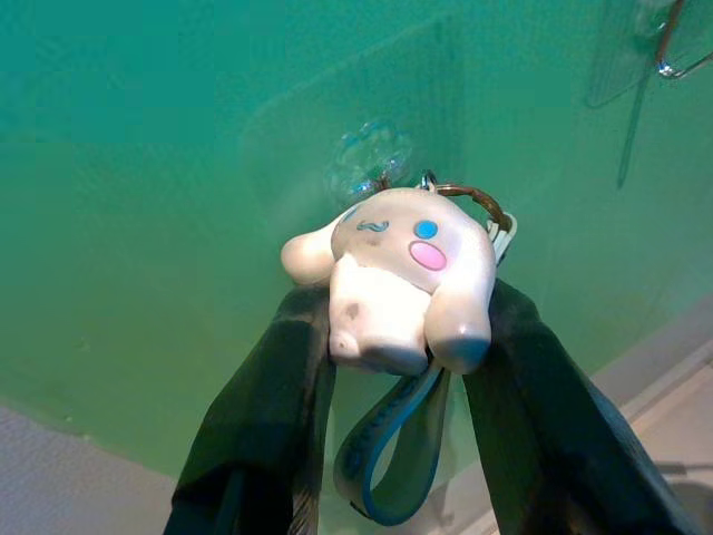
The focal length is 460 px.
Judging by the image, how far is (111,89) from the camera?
0.075 m

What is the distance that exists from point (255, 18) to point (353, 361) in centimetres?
6.1

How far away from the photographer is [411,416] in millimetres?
86

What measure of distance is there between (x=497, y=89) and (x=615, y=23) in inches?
1.39

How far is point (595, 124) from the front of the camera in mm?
131

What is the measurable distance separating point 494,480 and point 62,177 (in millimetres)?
90

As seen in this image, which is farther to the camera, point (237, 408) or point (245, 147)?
point (245, 147)

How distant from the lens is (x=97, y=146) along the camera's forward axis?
0.260 ft

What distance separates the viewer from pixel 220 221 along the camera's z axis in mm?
95

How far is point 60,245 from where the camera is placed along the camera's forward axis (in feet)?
0.285

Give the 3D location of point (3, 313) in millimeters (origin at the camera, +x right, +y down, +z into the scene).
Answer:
(-71, 9, 90)

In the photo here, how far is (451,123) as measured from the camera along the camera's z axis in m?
0.106

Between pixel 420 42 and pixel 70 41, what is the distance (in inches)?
2.43

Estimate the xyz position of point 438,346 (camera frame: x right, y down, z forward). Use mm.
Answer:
(13, 13, 76)

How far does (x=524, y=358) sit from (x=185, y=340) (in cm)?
8.1

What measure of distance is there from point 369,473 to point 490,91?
3.40 inches

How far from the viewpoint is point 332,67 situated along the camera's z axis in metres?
0.087

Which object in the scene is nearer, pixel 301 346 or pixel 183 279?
pixel 301 346

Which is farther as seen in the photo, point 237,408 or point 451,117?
point 451,117

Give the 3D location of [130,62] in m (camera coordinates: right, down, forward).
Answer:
(-0.037, -0.033, 0.074)

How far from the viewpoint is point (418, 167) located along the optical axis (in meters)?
0.109
